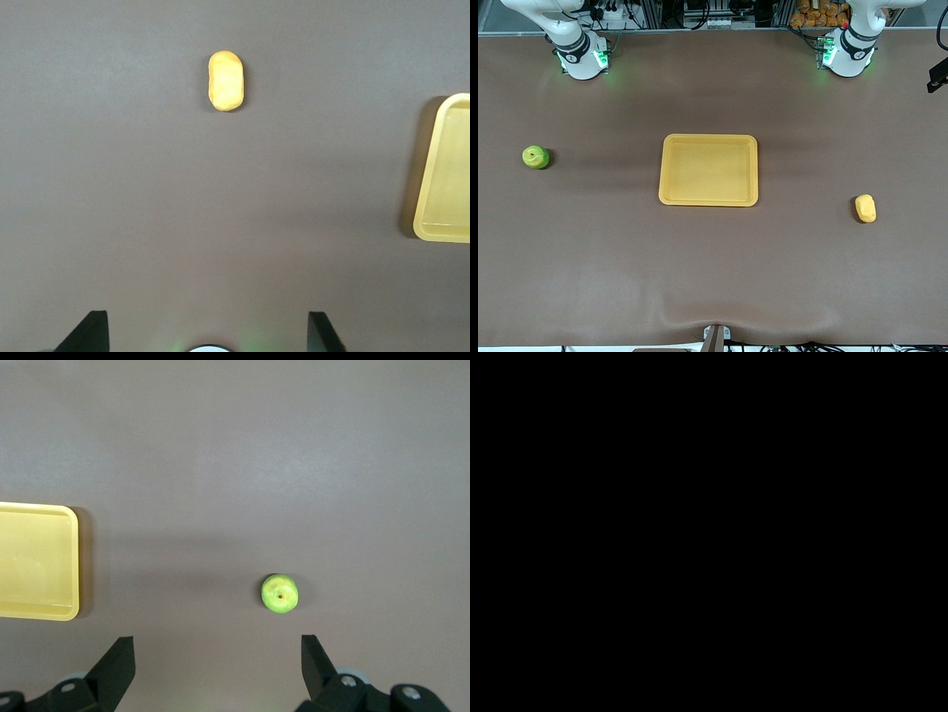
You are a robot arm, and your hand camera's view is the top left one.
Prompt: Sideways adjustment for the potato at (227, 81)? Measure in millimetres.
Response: 6 mm to the right

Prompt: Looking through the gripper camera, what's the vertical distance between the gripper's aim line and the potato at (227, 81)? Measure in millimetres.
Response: 224 mm up

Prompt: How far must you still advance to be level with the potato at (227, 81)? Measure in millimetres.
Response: 386 mm

